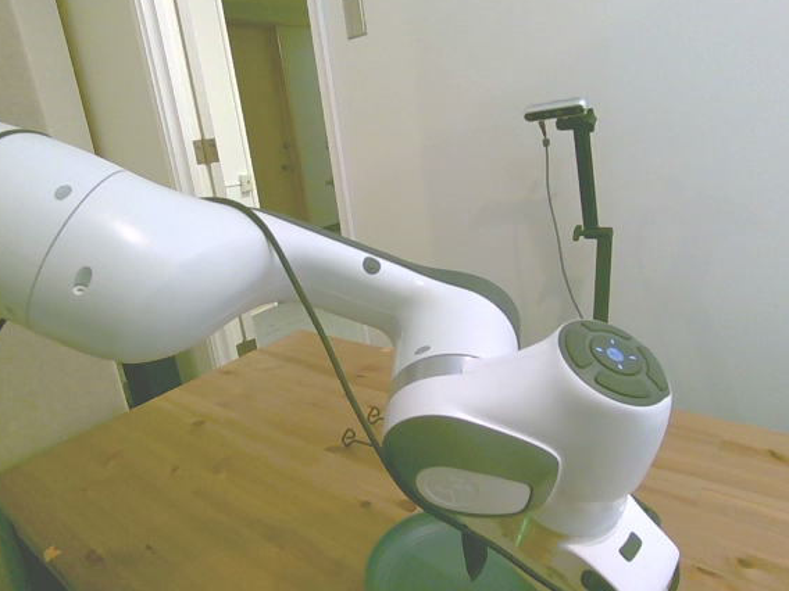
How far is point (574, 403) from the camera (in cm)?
30.6
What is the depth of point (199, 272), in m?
0.305
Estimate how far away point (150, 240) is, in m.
0.292
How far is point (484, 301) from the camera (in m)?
0.409
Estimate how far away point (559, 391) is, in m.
0.310
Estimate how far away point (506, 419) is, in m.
0.320
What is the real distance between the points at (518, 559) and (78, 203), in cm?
42.2
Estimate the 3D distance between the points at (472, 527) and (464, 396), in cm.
22.0
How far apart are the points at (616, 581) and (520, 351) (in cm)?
17.1
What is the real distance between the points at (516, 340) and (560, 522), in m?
0.126
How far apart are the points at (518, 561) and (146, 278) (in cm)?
37.5
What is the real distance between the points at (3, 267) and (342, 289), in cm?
21.1
